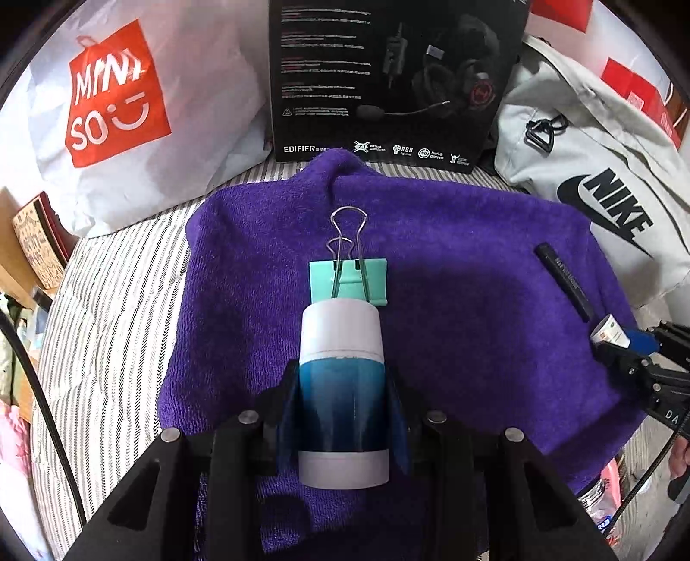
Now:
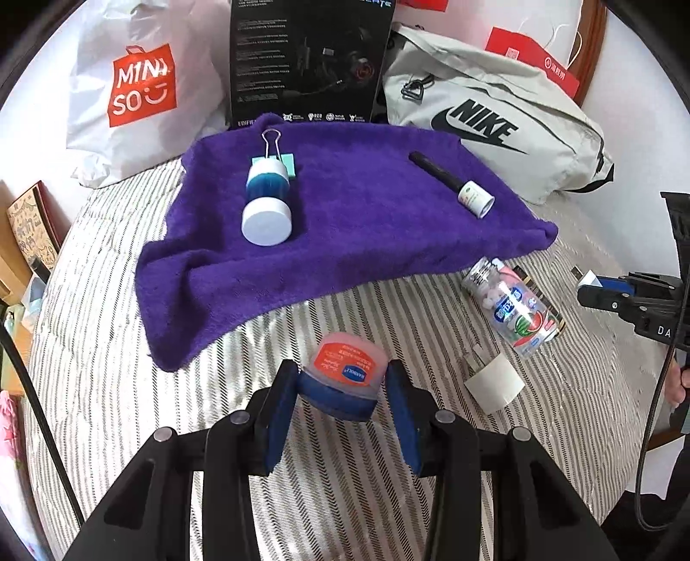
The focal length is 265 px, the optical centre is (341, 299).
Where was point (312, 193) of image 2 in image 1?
[415, 349]
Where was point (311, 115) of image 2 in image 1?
[397, 148]
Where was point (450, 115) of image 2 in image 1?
[583, 184]
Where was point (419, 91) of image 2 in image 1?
[548, 138]
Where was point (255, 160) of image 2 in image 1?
[314, 268]
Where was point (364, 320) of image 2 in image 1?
out of view
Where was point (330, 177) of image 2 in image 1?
[441, 305]
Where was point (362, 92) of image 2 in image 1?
[474, 122]
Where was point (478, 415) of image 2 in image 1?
out of view
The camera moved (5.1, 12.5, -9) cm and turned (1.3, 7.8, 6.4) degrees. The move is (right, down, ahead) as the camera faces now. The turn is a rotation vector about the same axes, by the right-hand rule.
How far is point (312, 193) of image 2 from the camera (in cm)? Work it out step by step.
Match in image 1: (415, 349)
Lens distortion: too large to triangulate
Depth by eye ≈ 23.1 cm
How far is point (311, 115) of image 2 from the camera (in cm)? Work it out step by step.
Match in image 1: (397, 148)
Lens distortion: too large to triangulate
Depth by eye ≈ 31.8 cm
